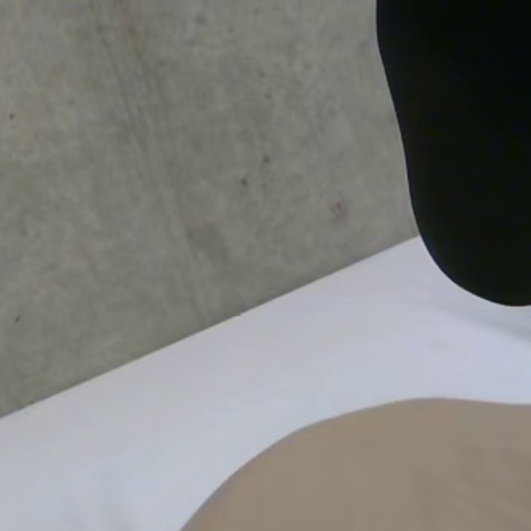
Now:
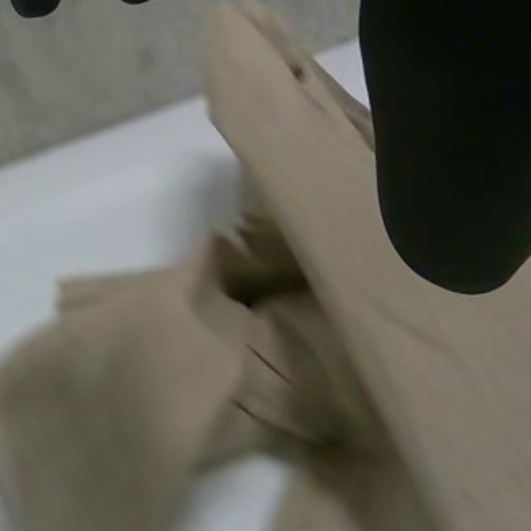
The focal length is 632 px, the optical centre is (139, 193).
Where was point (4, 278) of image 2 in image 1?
[227, 461]
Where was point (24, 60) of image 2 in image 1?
[222, 222]
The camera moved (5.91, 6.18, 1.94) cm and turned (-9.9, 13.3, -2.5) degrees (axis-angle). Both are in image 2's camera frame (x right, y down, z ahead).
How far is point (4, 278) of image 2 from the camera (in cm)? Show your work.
Match in image 1: (227, 461)
Lens distortion: small
Without the rotation = (227, 461) rotated by (9.9, -13.3, 2.5) degrees = (70, 339)
Parallax in x = 70 - 4 = 66 px
Pixels from centre = 70 - 139 = -69 px
Depth = (focal length × move right - pixels from centre × move ahead) / parallax = (632 × 5.91 - (-69) × 1.94) / 66 = (3735.12 - (-133.86)) / 66 = 3868.98 / 66 = 58.6 cm
